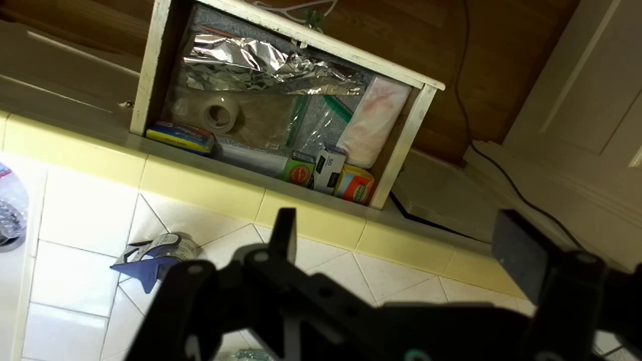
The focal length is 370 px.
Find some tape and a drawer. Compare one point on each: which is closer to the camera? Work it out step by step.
Tape: at (221, 108), depth ≈ 64.6 cm
Drawer: at (364, 63), depth ≈ 55.6 cm
Compare the depths: 55.6 < 64.6
Answer: drawer
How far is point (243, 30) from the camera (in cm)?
60.4
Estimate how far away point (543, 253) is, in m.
0.126
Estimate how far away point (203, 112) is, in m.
0.599
